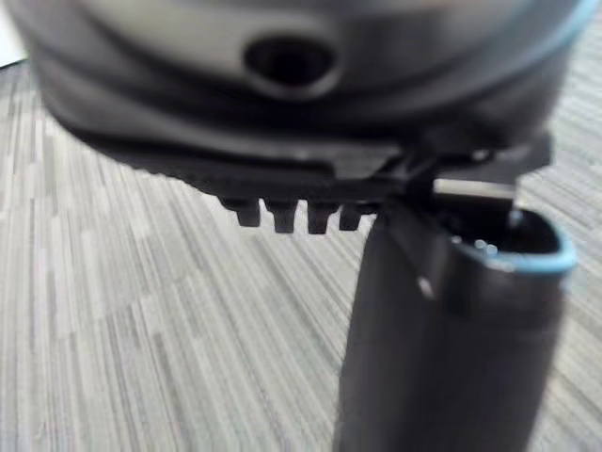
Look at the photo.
Point (x=136, y=315) from point (x=356, y=212), distance in cm? Return JSON. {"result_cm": 58.6}
Is point (x=9, y=110) further back in the scene than point (x=295, y=371)? Return JSON. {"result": true}
So how far away from us is point (x=291, y=257) in this picture in cm? Return JSON. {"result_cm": 59.1}
Find the distance between point (x=151, y=319) and point (x=295, y=371). Give it in cm. Return JSON. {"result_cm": 28.9}
depth of point (x=144, y=311)
Give it in cm. Return JSON. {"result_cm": 53.7}
Point (x=356, y=212) or point (x=136, y=315): which one is farther away from the camera? Return JSON. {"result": "point (x=136, y=315)"}
What is the distance between the camera and point (x=151, y=319) in cm? Return JSON. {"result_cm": 52.7}
